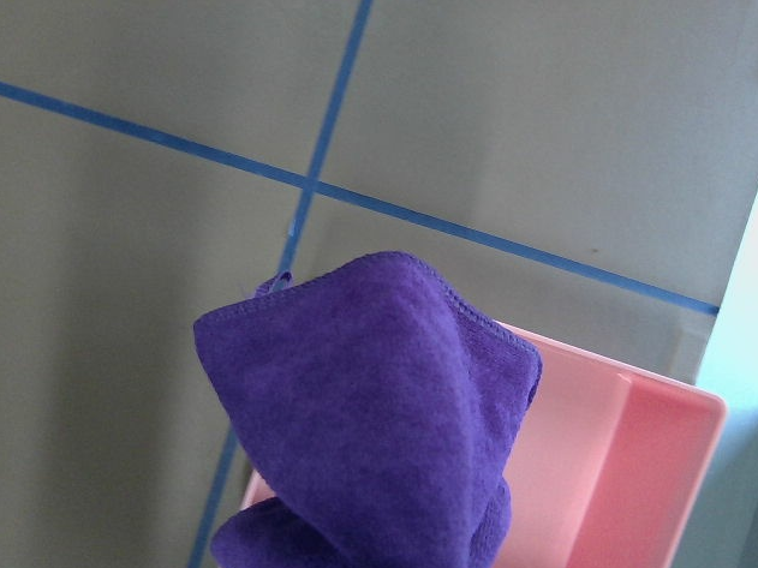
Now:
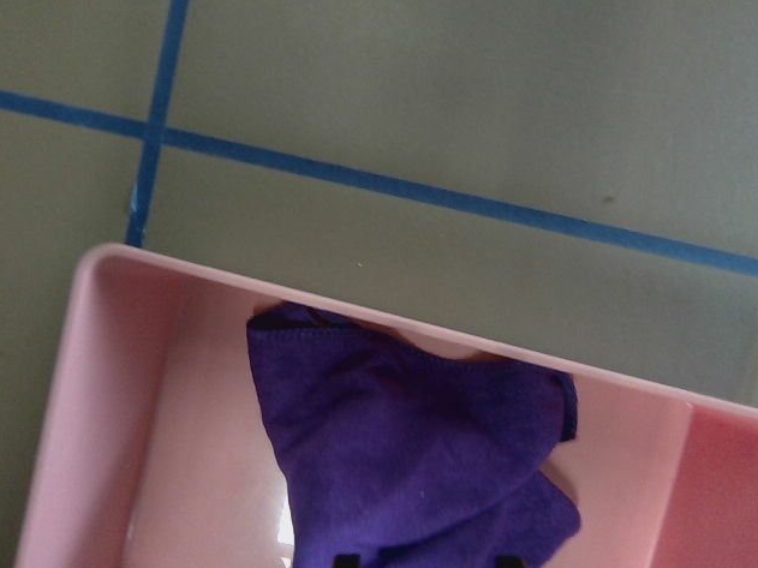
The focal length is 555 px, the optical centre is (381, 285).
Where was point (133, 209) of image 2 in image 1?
[290, 234]
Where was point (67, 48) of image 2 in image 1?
[253, 118]
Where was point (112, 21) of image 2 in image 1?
[287, 102]
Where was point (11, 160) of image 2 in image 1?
[204, 193]
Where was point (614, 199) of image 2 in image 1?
[599, 252]
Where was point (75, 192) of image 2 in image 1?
[249, 221]
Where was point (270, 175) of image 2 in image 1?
[386, 220]
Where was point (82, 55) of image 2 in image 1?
[263, 124]
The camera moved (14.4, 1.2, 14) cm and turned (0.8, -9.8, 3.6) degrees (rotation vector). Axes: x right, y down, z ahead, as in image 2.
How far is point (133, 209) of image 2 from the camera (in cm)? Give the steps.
Same point in image 1: (290, 234)
Lens distortion: small
Corrected for the turn = (290, 234) rotated by (-0.8, 9.8, -3.6) degrees = (383, 245)
Parallax in x = 383 - 133 = 250 px
Pixels from centre = 383 - 381 = 2 px
Depth = (focal length * move right - pixels from centre * move ahead) / parallax = (555 * 14.4 - 2 * 14) / 250 = (7992 - 28) / 250 = 7964 / 250 = 31.9 cm
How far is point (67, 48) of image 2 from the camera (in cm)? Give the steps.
Same point in image 1: (253, 118)
Lens distortion: small
Corrected for the turn = (253, 118) rotated by (-0.8, 9.8, -3.6) degrees = (341, 136)
Parallax in x = 341 - 67 = 274 px
Pixels from centre = 341 - 381 = -40 px
Depth = (focal length * move right - pixels from centre * move ahead) / parallax = (555 * 14.4 - (-40) * 14) / 274 = (7992 - (-560)) / 274 = 8552 / 274 = 31.2 cm
